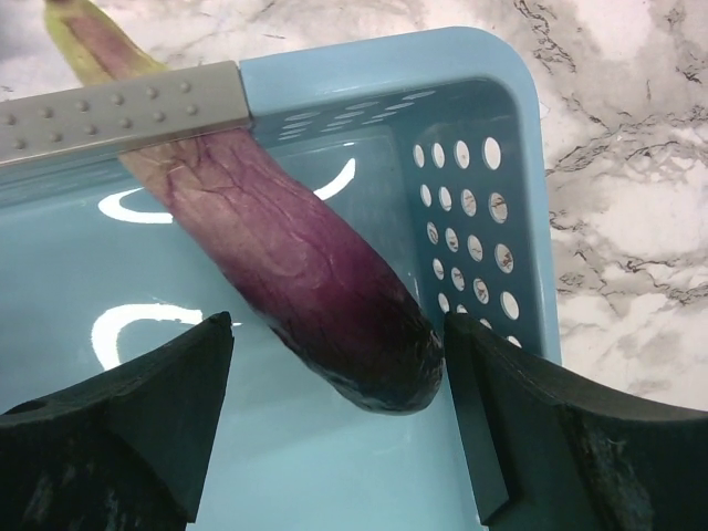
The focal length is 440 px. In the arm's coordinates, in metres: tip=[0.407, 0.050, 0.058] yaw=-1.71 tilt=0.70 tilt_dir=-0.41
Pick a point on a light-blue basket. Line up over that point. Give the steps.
Light-blue basket: at (446, 194)
Where the gripper would land: (340, 325)
Error right in the image ≈ 0.037 m
Error up in the image ≈ 0.044 m
Image right, in the arm's axes = (cos(yaw), sin(yaw)) = (cos(-1.71), sin(-1.71)) = (-0.139, -0.990)
Image up, in the arm's axes = (-sin(yaw), cos(yaw)) = (0.990, -0.139)
Move = error right × image right + error up × image up = 0.037 × (-0.139, -0.990) + 0.044 × (0.990, -0.139) = (0.038, -0.043) m
New position = tip + move = (0.407, 0.050) + (0.038, -0.043) = (0.445, 0.007) m
Length of the move = √(0.038² + (-0.043)²) = 0.057 m
Lined up to begin with (within 0.02 m)? 0.057 ≥ 0.02, so no
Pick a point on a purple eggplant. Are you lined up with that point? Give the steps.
Purple eggplant: at (325, 292)
Where the gripper would land: (340, 325)
Error right in the image ≈ -0.009 m
Error up in the image ≈ 0.019 m
Image right, in the arm's axes = (cos(yaw), sin(yaw)) = (cos(-1.71), sin(-1.71)) = (-0.139, -0.990)
Image up, in the arm's axes = (-sin(yaw), cos(yaw)) = (0.990, -0.139)
Move = error right × image right + error up × image up = -0.009 × (-0.139, -0.990) + 0.019 × (0.990, -0.139) = (0.020, 0.006) m
New position = tip + move = (0.407, 0.050) + (0.020, 0.006) = (0.427, 0.056) m
Length of the move = √(0.020² + 0.006²) = 0.021 m
Lined up (within 0.02 m)? 0.021 ≥ 0.02, so no
